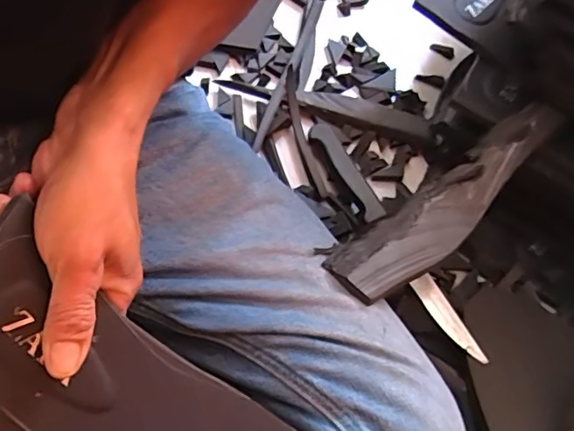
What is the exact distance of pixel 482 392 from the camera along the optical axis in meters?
0.46

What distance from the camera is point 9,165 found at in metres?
0.34

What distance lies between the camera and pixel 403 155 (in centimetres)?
59.0

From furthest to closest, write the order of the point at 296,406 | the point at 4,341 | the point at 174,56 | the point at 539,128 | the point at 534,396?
the point at 539,128 → the point at 534,396 → the point at 296,406 → the point at 174,56 → the point at 4,341

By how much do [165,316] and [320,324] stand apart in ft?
0.33

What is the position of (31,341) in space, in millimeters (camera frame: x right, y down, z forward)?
(-122, 60, 252)

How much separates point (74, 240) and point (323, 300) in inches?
7.14

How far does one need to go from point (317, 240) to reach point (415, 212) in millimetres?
81

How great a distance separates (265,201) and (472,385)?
0.23 metres

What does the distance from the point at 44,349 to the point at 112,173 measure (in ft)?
0.29

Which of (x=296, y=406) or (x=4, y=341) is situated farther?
(x=296, y=406)

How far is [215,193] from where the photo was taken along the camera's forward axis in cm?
39.1

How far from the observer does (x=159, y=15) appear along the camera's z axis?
299 mm

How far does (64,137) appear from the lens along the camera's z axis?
10.49 inches

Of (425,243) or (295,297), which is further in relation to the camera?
(425,243)

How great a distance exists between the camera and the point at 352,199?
0.54 m

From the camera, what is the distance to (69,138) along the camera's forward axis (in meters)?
0.26

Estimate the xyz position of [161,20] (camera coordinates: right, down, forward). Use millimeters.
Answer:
(-72, -111, 298)

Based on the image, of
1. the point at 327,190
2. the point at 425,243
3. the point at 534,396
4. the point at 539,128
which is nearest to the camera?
the point at 425,243

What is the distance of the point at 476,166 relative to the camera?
45.4cm

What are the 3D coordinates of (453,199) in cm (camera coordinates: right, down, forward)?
(12.4, -1.4, 43.4)

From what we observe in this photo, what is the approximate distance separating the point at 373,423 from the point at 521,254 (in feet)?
0.99

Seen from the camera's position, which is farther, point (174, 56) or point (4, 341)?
point (174, 56)
